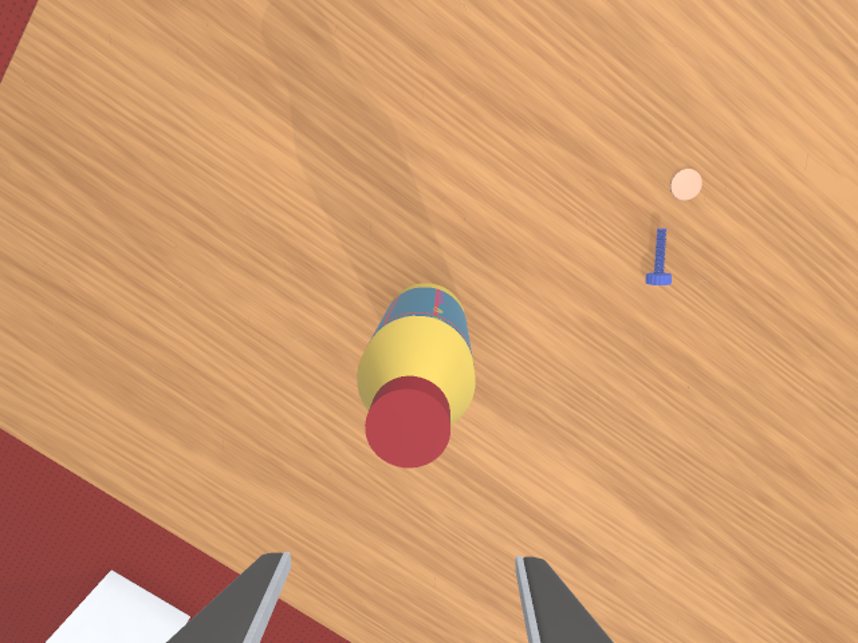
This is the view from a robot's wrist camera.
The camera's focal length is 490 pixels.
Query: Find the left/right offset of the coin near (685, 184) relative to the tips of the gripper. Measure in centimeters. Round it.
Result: right: 15 centimeters
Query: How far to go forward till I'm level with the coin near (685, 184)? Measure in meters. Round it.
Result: 0.21 meters
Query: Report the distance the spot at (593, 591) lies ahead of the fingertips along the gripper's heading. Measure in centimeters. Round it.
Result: 21 centimeters
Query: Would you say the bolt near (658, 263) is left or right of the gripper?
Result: right
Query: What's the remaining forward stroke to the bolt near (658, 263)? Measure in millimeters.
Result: 205 millimeters
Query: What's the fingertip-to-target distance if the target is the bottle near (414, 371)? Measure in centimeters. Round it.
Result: 8 centimeters
